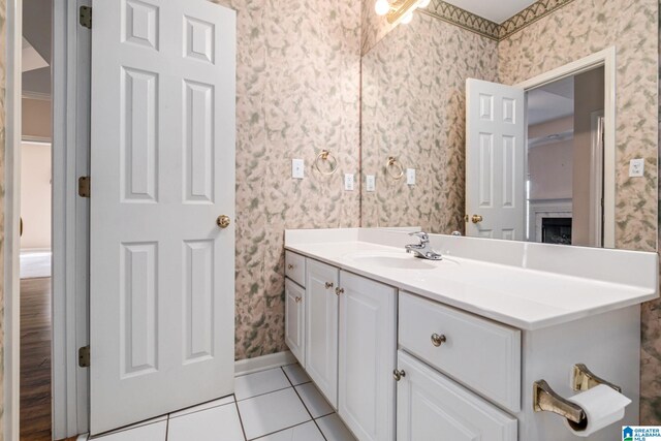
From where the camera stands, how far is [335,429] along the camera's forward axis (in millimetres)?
1338

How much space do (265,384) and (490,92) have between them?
184cm

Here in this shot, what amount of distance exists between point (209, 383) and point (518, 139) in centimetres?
183

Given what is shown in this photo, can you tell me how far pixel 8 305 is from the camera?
2.10 feet

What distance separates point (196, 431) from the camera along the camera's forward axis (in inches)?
52.6

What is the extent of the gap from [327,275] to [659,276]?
1049 mm

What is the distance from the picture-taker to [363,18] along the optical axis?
2104 mm

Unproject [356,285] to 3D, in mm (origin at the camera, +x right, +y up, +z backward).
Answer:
(98, -243, -1113)

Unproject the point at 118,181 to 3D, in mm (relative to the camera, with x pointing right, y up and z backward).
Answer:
(-971, 180, -1364)

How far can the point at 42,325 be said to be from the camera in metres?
2.48

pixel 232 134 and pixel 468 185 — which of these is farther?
pixel 232 134

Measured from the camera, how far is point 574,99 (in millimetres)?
958

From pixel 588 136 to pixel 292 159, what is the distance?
4.68 ft

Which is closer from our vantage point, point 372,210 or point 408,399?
point 408,399

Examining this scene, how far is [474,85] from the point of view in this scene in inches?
50.9

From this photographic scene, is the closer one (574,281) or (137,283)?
(574,281)

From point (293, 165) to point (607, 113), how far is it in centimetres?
146

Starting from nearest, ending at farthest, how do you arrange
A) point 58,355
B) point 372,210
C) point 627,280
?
1. point 627,280
2. point 58,355
3. point 372,210

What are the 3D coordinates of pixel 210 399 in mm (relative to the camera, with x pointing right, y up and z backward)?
(-625, -928, -1549)

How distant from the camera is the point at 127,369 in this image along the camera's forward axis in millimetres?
1390

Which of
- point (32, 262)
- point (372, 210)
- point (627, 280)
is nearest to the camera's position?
point (627, 280)

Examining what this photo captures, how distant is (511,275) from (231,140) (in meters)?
1.43

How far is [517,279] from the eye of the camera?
3.06 feet
